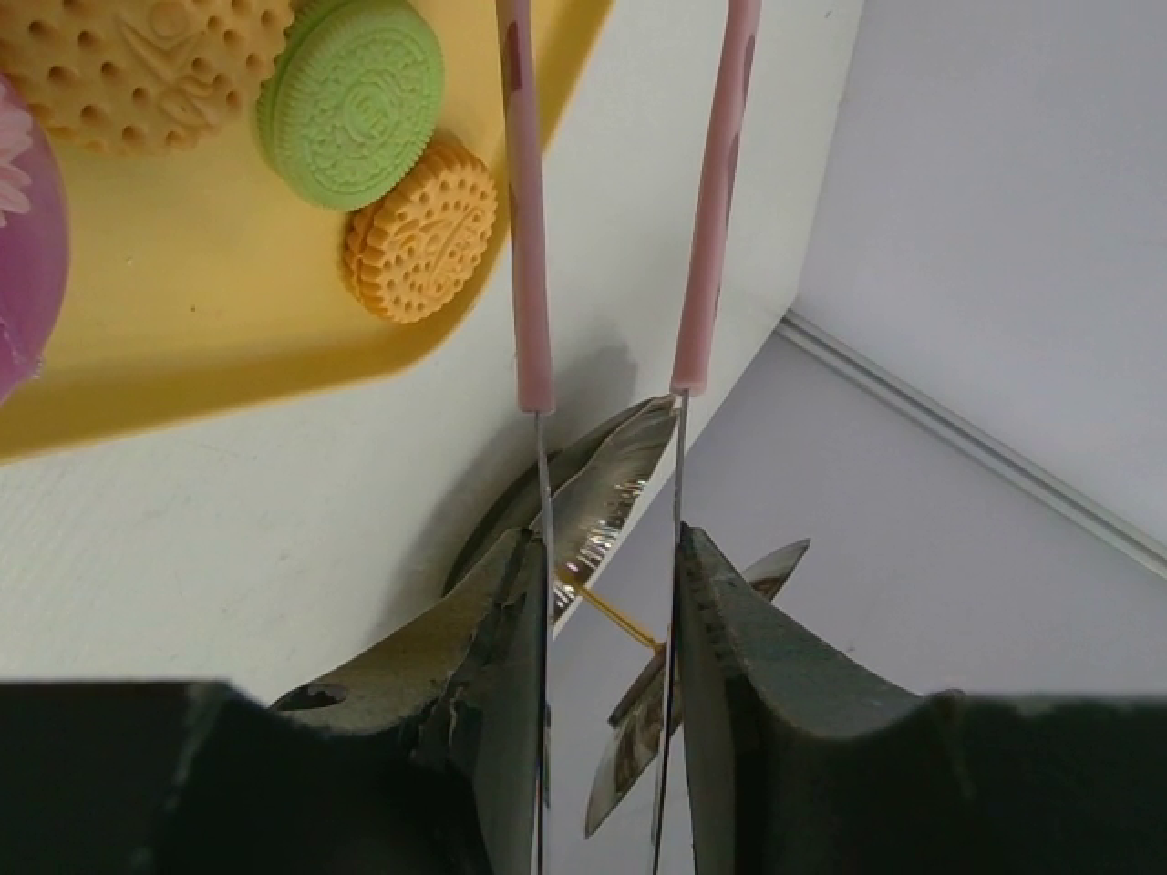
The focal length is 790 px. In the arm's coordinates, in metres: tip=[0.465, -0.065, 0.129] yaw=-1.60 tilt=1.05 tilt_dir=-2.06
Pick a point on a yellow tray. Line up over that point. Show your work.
Yellow tray: at (214, 323)
Where the gripper would land: (214, 287)
Gap right in the image ≈ -0.006 m
Gap up in the image ≈ -0.007 m
Image right, in the arm's axes = (cos(yaw), sin(yaw)) = (cos(-1.60), sin(-1.60)) = (-0.029, -1.000)
Image up, in the arm's axes = (-sin(yaw), cos(yaw)) = (1.000, -0.029)
Move = gap right × image right + gap up × image up = -0.006 × (-0.029, -1.000) + (-0.007) × (1.000, -0.029) = (-0.007, 0.006) m
Target = tip + move = (0.465, -0.065) + (-0.007, 0.006) = (0.458, -0.059) m
Length of the move = √((-0.007)² + 0.006²) = 0.009 m
Lined up to begin with (within 0.02 m)? 0.009 < 0.02, so yes
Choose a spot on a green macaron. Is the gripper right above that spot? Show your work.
Green macaron: at (349, 104)
Where the gripper would land: (214, 287)
Gap right in the image ≈ 0.042 m
Gap up in the image ≈ 0.019 m
Image right, in the arm's axes = (cos(yaw), sin(yaw)) = (cos(-1.60), sin(-1.60)) = (-0.029, -1.000)
Image up, in the arm's axes = (-sin(yaw), cos(yaw)) = (1.000, -0.029)
Move = gap right × image right + gap up × image up = 0.042 × (-0.029, -1.000) + 0.019 × (1.000, -0.029) = (0.018, -0.043) m
Target = tip + move = (0.465, -0.065) + (0.018, -0.043) = (0.483, -0.108) m
Length of the move = √(0.018² + (-0.043)²) = 0.047 m
Lined up (within 0.02 m)? 0.047 ≥ 0.02, so no
